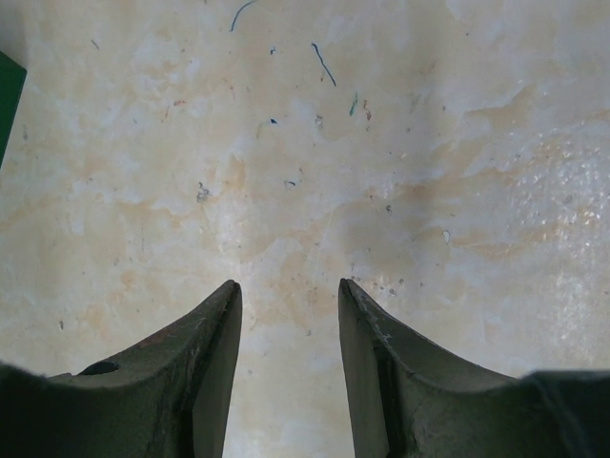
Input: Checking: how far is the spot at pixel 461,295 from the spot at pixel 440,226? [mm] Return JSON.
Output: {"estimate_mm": 35}
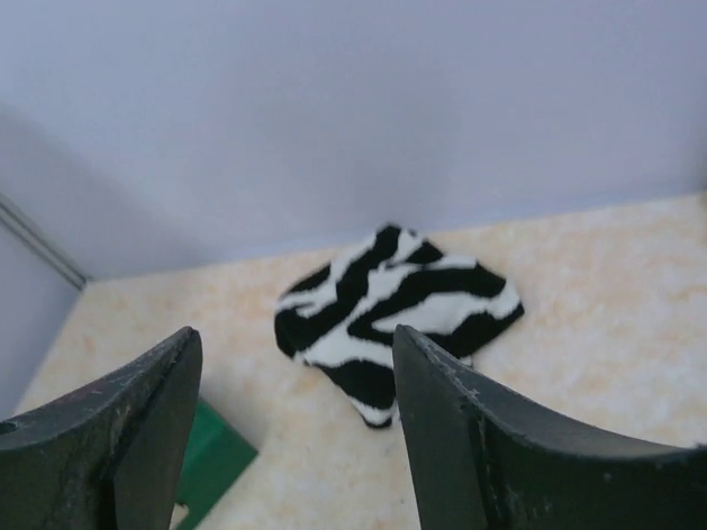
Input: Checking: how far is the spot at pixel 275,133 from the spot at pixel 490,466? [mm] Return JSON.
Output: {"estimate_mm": 653}
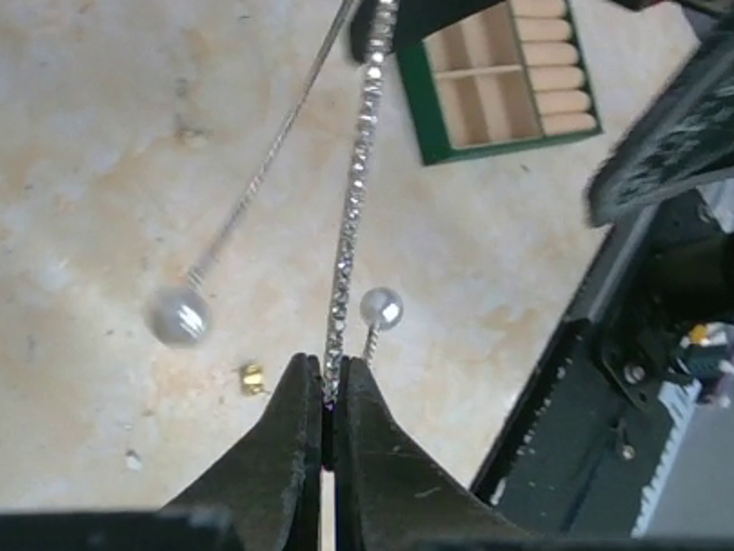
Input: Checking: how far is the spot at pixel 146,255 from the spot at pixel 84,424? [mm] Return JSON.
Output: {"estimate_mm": 78}
